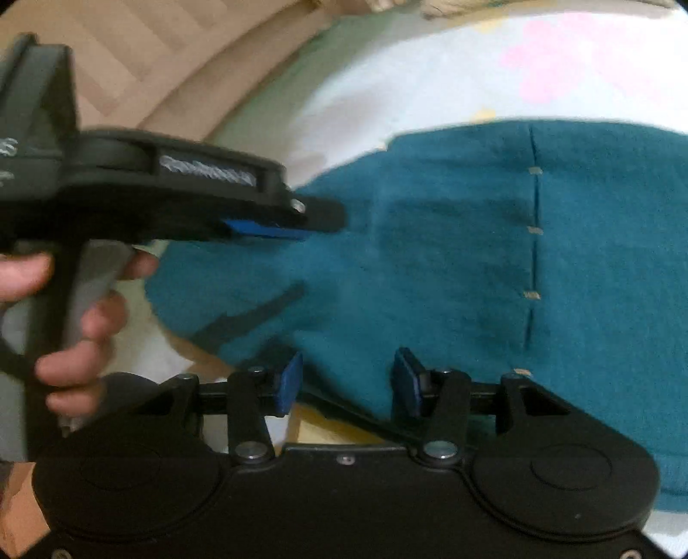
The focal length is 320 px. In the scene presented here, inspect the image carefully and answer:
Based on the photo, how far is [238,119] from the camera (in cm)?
71.4

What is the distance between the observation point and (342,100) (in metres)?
0.438

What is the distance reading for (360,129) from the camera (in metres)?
0.355

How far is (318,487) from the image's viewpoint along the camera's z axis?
4.9 cm

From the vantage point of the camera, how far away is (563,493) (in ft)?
0.133

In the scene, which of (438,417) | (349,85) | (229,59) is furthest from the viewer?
(229,59)

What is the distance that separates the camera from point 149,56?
52.4cm

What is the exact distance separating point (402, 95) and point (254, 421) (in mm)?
404

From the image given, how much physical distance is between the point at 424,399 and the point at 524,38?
0.475 metres

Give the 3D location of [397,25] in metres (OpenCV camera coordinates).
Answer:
(0.113, -0.622, 0.574)

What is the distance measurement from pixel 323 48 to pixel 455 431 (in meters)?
1.030

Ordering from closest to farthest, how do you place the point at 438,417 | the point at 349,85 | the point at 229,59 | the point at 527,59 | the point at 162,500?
the point at 162,500, the point at 438,417, the point at 527,59, the point at 349,85, the point at 229,59

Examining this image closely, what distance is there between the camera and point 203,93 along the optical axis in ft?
2.067

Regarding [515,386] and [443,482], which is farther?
[515,386]

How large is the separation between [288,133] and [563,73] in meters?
0.407

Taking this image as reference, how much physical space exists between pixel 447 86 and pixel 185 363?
1.394 ft

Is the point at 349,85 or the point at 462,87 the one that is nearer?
the point at 462,87

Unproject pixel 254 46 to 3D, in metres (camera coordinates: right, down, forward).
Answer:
(-0.264, -0.679, 0.695)

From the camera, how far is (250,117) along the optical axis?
697 millimetres

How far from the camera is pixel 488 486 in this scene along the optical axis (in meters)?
0.046

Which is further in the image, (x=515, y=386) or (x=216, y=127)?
(x=216, y=127)

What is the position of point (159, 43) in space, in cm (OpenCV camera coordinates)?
(-47.3, -61.3, 52.9)

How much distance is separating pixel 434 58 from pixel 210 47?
23.55 inches
